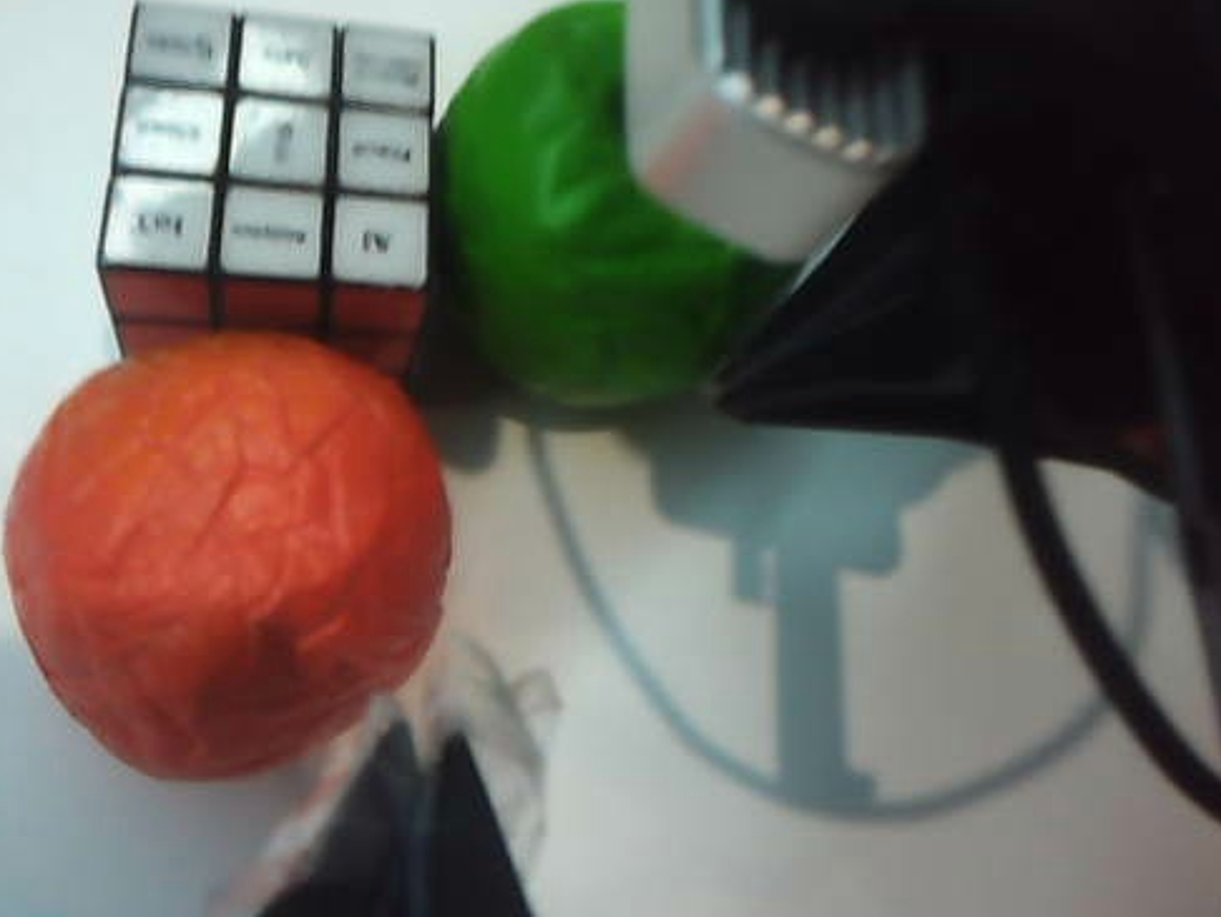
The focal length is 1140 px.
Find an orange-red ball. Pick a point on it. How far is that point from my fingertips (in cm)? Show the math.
Where the fingertips would meet: pixel (419, 774), depth ≈ 9.5 cm
Orange-red ball: pixel (227, 508), depth ≈ 16.5 cm
Forward = object depth − fingertip depth = 16.5 − 9.5 = 7.0 cm
Right of the fingertips ≈ -3.5 cm
Down from the fingertips ≈ -1.0 cm
Total distance = √(forward² + right² + down²) = √(7.0² + (-3.5)² + (-1.0)²) = 7.9 cm
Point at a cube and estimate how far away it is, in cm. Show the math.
Location: (267, 207)
Edges: (112, 174), (430, 201)
Apparent span = √((430 − 112)² + (201 − 174)²) = 319 px
Physical span ≈ 5.5 cm
Distance = focal length × physical span / apparent span = 1140 × 5.5 / 319 = 19.7 cm
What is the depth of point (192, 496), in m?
0.166
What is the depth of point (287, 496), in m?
0.167
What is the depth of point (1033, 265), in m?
0.158
